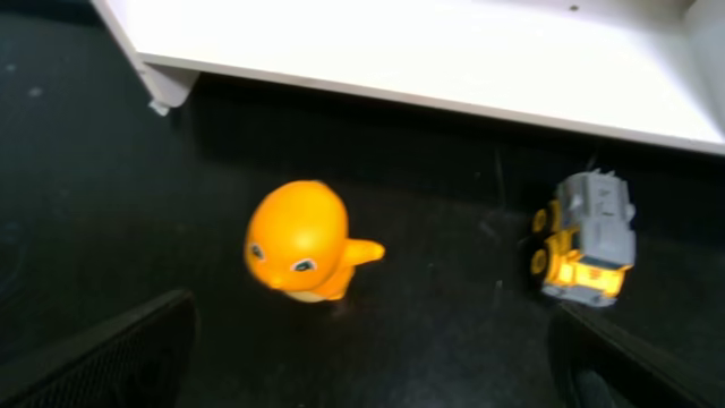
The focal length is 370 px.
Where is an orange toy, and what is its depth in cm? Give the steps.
Position in the image: (303, 255)
Edges: (267, 284), (343, 206)
Size in the image = sqrt((343 - 267)^2 + (284 - 206)^2) = 109 px
Real size ≈ 6.6 cm
Depth = focal length * real size / size in the image = 370 * 6.6 / 109 = 22.4 cm
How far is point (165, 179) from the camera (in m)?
0.385
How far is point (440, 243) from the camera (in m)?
0.346
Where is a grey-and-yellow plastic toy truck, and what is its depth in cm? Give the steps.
Position in the image: (582, 261)
Edges: (580, 302), (587, 173)
Size in the image = sqrt((587 - 580)^2 + (302 - 173)^2) = 129 px
Real size ≈ 10.6 cm
Depth = focal length * real size / size in the image = 370 * 10.6 / 129 = 30.4 cm
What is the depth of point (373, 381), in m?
0.288
